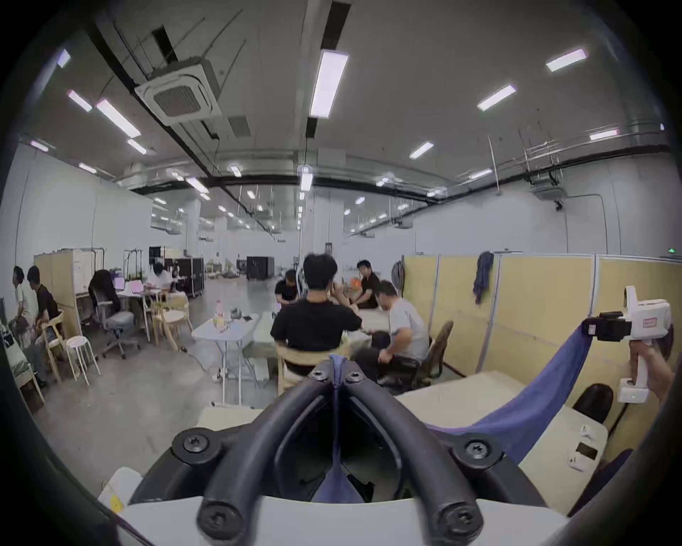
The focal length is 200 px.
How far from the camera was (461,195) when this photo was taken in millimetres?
5834

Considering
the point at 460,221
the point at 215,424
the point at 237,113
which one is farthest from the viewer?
the point at 460,221

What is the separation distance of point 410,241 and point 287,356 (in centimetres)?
299.4

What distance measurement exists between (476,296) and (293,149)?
7.00 m

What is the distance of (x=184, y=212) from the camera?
6.02m

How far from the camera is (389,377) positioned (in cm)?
151.8

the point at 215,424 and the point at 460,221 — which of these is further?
the point at 460,221

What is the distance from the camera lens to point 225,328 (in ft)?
4.56

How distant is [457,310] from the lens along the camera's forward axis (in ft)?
6.86

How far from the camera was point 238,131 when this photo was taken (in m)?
4.74

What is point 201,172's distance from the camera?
498.5cm

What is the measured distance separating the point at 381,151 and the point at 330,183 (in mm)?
2459

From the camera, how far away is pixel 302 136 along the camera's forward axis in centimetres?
538.7

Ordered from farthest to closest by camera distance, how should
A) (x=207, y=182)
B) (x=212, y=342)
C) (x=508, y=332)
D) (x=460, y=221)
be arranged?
(x=460, y=221) → (x=207, y=182) → (x=212, y=342) → (x=508, y=332)

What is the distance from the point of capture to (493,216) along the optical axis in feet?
19.09

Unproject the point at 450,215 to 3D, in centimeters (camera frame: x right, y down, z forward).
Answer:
(480.4, -258.2, 786.0)

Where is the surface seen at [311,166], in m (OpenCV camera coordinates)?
(-1.022, -3.681, 6.223)

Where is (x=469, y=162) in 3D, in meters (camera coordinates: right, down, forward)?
(4.866, -4.236, 5.944)

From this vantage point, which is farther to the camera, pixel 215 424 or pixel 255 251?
pixel 255 251

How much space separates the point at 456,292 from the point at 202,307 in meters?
5.56

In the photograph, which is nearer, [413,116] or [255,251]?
[413,116]

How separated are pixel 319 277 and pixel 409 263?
2419 mm

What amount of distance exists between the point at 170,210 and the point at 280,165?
4831mm
